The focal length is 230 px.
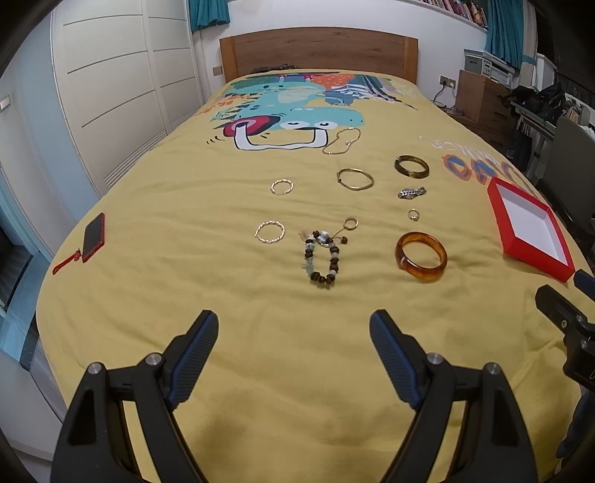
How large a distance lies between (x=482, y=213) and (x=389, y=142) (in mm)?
292

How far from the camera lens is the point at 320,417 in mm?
162

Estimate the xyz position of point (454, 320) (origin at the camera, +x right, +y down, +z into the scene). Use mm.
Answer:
(180, 79, 202)

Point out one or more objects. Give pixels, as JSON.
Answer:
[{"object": "empty red box", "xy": [528, 232]}, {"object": "red phone", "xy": [93, 238]}, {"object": "beaded bracelet", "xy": [322, 257]}, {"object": "amber bangle", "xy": [421, 256]}]

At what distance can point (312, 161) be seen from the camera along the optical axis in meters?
0.436

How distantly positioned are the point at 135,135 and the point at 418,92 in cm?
172.0

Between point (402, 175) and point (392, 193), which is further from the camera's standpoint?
point (402, 175)

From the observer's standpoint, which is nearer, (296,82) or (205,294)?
(205,294)

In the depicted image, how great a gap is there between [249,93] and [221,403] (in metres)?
1.421

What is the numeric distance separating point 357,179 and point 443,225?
0.172 meters

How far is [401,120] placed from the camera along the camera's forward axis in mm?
648

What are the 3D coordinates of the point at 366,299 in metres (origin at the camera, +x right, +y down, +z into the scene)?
(0.080, 0.054, 0.242)

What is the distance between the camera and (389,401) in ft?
0.535

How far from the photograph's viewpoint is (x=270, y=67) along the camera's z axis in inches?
52.53

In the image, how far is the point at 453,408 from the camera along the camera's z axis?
139 mm

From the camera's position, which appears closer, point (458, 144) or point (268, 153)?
point (268, 153)

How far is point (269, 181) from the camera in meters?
0.402

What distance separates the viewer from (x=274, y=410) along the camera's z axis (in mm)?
169
